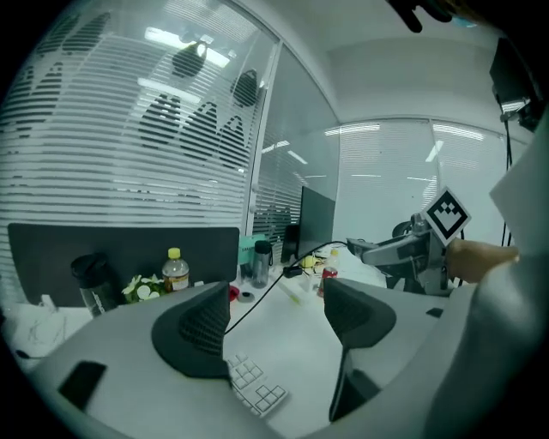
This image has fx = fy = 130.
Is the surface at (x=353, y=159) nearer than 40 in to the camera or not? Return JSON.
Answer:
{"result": false}
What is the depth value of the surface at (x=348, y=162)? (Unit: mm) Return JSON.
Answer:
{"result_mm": 1375}
